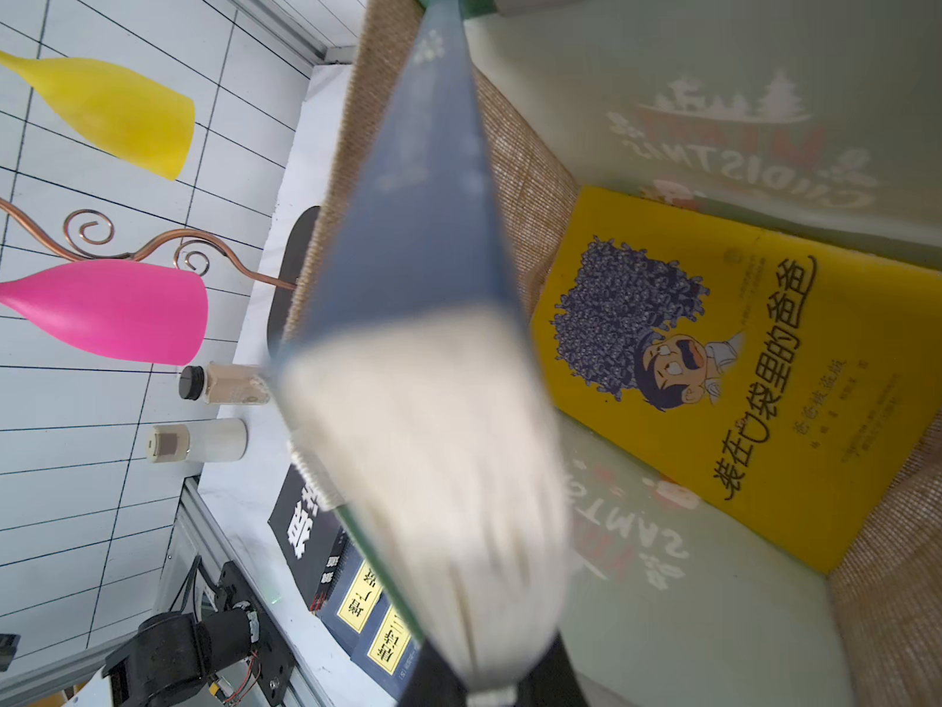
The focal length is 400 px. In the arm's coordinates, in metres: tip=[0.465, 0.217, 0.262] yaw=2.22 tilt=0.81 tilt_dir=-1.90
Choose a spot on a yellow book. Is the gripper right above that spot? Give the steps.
Yellow book: pixel (768, 379)
Where the gripper would land: (622, 499)
Offset right in the image ≈ 0.073 m
Offset up in the image ≈ 0.061 m
Image right, in the arm's axes = (cos(yaw), sin(yaw)) = (cos(2.22), sin(2.22)) = (-0.605, 0.797)
Image up, in the arm's axes = (-sin(yaw), cos(yaw)) = (-0.797, -0.605)
Move = offset right × image right + offset up × image up = 0.073 × (-0.605, 0.797) + 0.061 × (-0.797, -0.605) = (-0.093, 0.021) m
Goal = tip + move = (0.465, 0.217) + (-0.093, 0.021) = (0.372, 0.238) m
Distance to move = √((-0.093)² + 0.021²) = 0.095 m
Lined up (within 0.02 m)? 0.095 ≥ 0.02, so no
